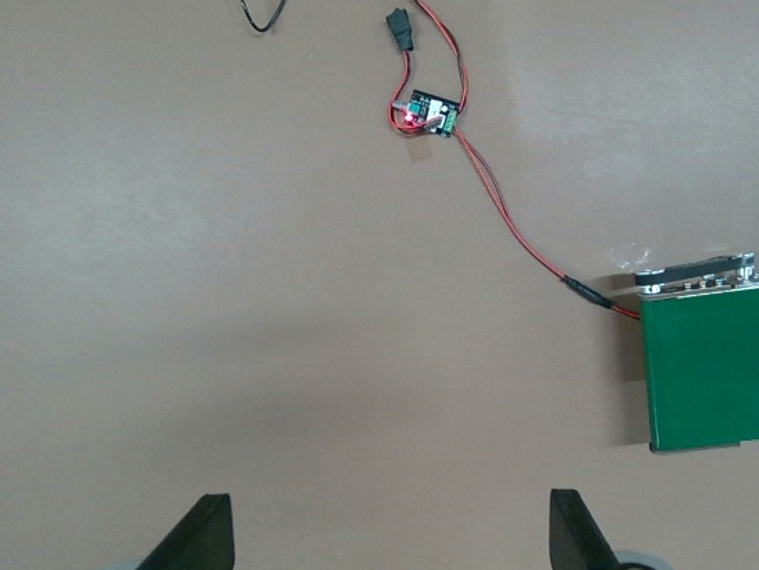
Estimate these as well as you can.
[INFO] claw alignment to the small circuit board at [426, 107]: Right: 0.7 cm, up: 22.1 cm.
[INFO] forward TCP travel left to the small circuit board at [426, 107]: 39.1 cm.
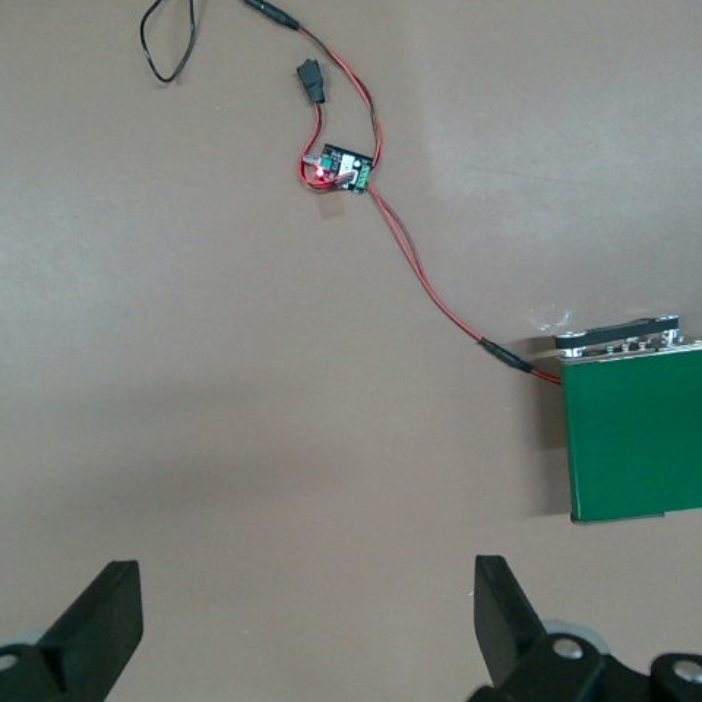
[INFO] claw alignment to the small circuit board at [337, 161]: Right: 0.0 cm, up: 21.5 cm.
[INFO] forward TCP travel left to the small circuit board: 39.4 cm.
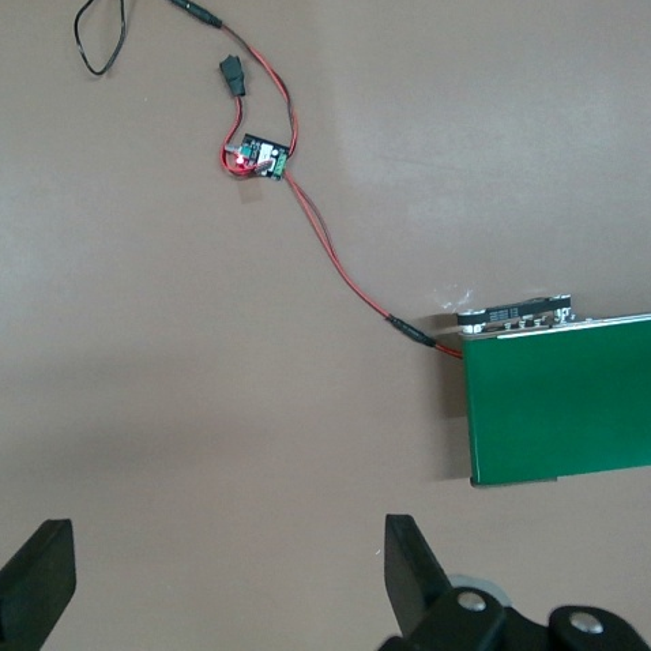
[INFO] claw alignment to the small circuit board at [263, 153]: Right: 0.7 cm, up: 21.0 cm.
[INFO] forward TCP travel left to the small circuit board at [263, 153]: 39.6 cm.
